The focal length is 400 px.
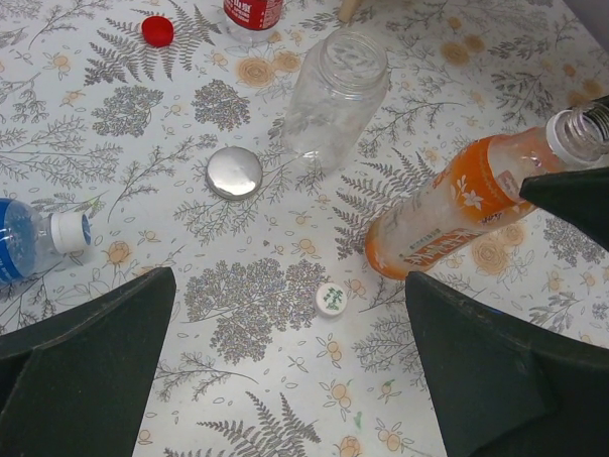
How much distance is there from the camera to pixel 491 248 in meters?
0.417

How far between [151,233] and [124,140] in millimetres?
97

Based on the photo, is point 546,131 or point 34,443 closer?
point 34,443

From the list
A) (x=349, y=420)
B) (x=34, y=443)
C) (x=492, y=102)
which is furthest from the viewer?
(x=492, y=102)

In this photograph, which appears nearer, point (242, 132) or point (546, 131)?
point (546, 131)

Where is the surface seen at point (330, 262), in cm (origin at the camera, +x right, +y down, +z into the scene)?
(2.4, 3.2, 37.1)

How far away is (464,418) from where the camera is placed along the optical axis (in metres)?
0.101

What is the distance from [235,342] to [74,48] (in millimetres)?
333

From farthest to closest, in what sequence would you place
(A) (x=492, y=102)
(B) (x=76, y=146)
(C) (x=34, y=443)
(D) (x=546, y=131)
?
(A) (x=492, y=102) → (B) (x=76, y=146) → (D) (x=546, y=131) → (C) (x=34, y=443)

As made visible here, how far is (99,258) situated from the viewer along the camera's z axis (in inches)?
12.83

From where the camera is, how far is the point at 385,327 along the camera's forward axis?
1.186 ft

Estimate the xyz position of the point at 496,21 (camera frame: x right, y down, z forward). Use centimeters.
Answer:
(26.4, -28.4, 54.8)

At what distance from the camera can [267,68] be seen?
43.4 cm

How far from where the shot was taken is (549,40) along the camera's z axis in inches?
22.01

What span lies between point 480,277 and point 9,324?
420 millimetres

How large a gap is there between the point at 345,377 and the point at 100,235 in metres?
0.243

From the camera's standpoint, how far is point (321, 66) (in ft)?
0.973

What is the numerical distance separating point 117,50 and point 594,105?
0.410 meters

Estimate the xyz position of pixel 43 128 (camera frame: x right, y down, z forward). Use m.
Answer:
(-0.240, -0.092, 0.354)

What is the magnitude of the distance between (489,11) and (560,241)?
1.101 ft

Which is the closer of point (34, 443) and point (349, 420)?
point (34, 443)

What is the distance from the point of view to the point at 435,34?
512 mm

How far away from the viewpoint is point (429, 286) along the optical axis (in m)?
0.129
